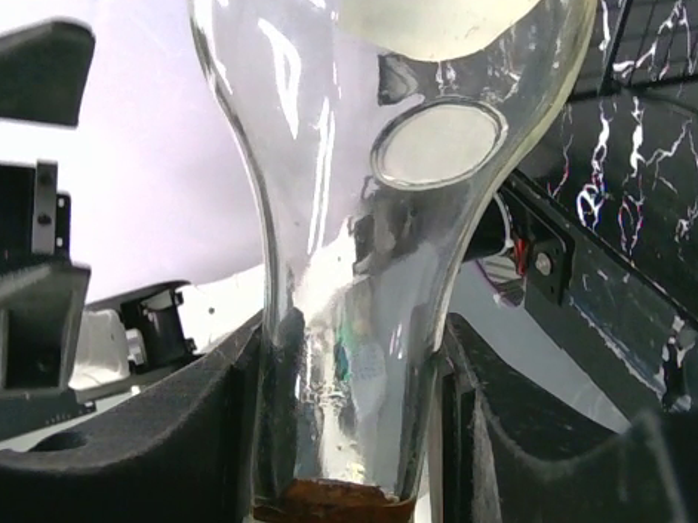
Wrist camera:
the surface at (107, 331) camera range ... 56 centimeters
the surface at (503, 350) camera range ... 69 centimeters
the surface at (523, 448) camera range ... 6 centimeters
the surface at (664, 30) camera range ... 36 centimeters
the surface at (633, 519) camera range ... 4 centimeters
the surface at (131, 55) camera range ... 71 centimeters
